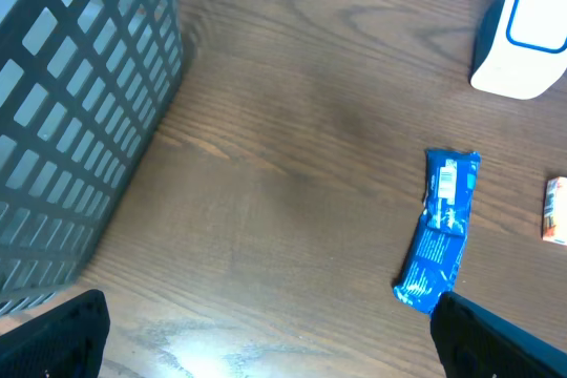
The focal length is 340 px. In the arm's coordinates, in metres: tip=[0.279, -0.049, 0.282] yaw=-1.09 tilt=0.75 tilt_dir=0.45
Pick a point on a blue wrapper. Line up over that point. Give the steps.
Blue wrapper: pixel (441, 234)
Where the gripper would land: (257, 295)
Offset right in the picture ≈ 0.202 m
Offset up in the picture ≈ 0.067 m
Picture right, in the arm's axes = (cos(yaw), sin(yaw)) = (cos(-1.09), sin(-1.09)) = (0.462, -0.887)
Picture up, in the arm's axes = (-sin(yaw), cos(yaw)) = (0.887, 0.462)
Move = offset right * picture right + offset up * picture up = 0.202 * (0.462, -0.887) + 0.067 * (0.887, 0.462) = (0.153, -0.148) m
New position = tip + move = (0.279, -0.049) + (0.153, -0.148) = (0.432, -0.197) m
Length of the move = sqrt(0.153^2 + (-0.148)^2) = 0.213 m
Lined up before moving (within 0.02 m)? 0.213 >= 0.02, so no
